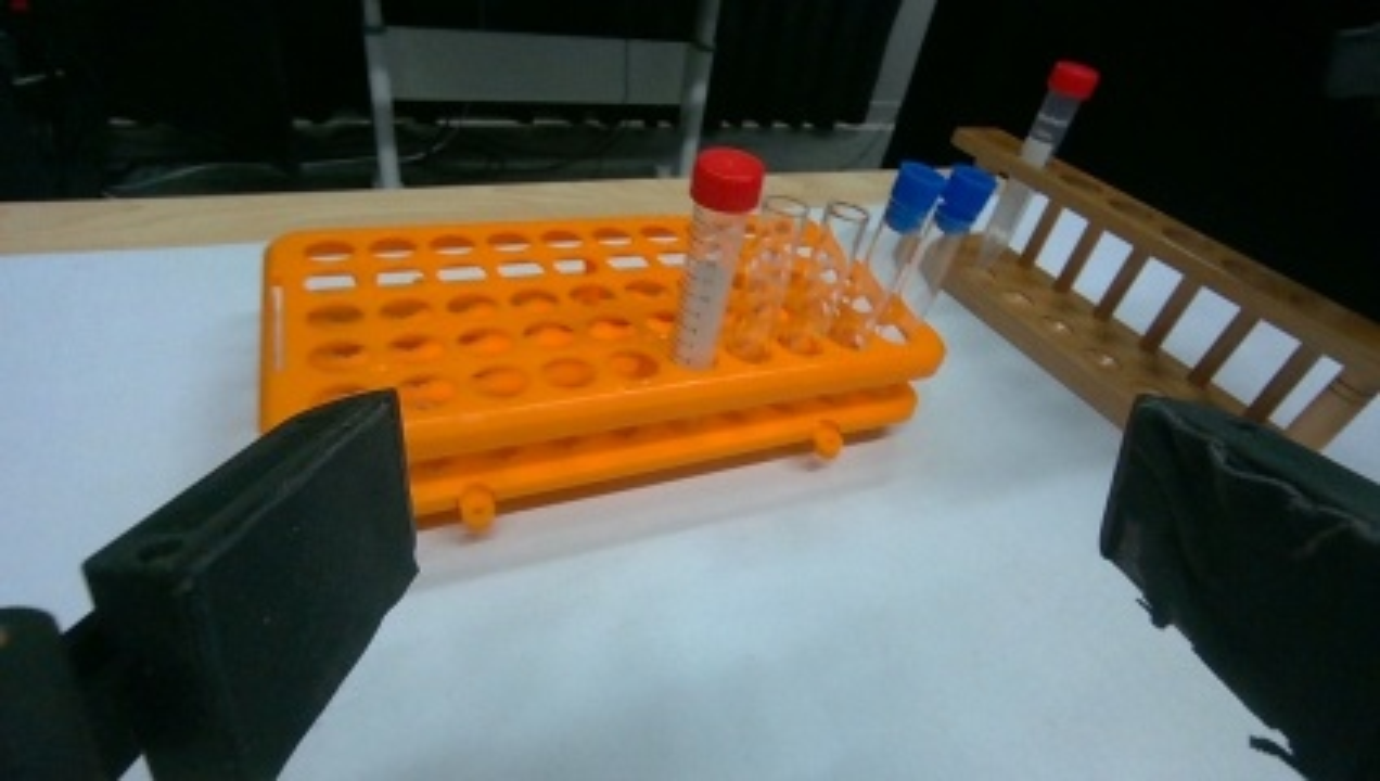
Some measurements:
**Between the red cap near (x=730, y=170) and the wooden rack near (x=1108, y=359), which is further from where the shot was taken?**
The wooden rack is further away.

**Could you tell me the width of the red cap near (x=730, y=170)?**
Maybe 2.0 cm.

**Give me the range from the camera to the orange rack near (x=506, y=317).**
Looks like 25.1 cm.

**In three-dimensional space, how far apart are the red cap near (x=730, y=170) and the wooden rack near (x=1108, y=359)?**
Around 27.1 cm, point to point.

